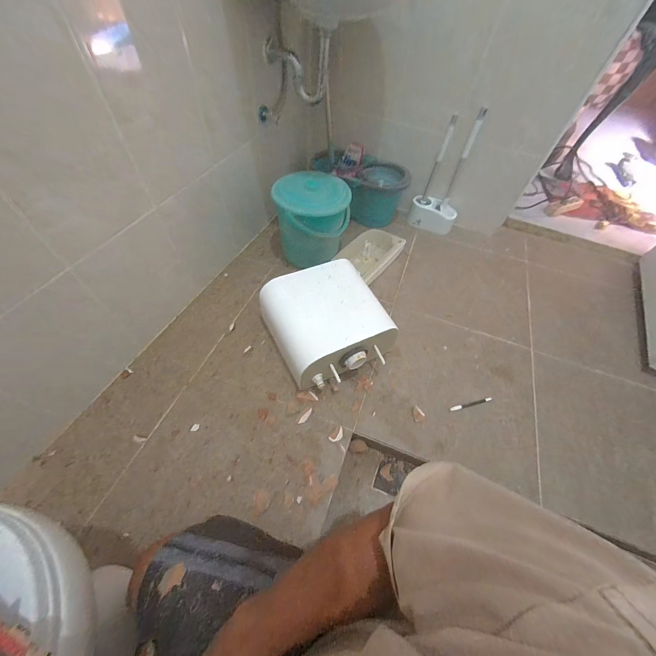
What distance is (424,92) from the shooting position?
1053mm

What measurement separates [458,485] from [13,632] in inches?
16.41

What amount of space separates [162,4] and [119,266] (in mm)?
574

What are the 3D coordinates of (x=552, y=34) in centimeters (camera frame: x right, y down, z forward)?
(65.9, -86.5, 83.2)

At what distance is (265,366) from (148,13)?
841 millimetres

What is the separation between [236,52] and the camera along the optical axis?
0.814 m

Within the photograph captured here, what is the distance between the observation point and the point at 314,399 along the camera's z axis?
82.3 cm

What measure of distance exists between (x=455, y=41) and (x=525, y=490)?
54.11 inches

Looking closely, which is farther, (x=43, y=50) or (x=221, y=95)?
(x=221, y=95)

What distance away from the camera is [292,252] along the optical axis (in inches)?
41.03

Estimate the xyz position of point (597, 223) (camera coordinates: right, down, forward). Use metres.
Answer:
(1.219, -0.474, 1.280)

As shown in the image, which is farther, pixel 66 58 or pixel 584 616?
pixel 66 58

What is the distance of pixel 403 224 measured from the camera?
1.317 meters

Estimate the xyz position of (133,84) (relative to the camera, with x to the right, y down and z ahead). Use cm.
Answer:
(-41.6, -52.3, 60.7)

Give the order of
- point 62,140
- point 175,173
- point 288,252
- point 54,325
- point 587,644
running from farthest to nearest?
point 288,252 → point 175,173 → point 54,325 → point 62,140 → point 587,644

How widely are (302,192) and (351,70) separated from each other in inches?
22.40

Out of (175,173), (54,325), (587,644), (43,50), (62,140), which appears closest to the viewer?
(587,644)

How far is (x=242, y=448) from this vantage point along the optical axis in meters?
0.743

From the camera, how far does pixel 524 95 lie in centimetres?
95.2

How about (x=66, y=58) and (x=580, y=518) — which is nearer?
(x=66, y=58)

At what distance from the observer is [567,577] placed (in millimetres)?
139

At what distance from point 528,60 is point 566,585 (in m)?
1.330

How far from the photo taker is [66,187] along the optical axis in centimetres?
58.1
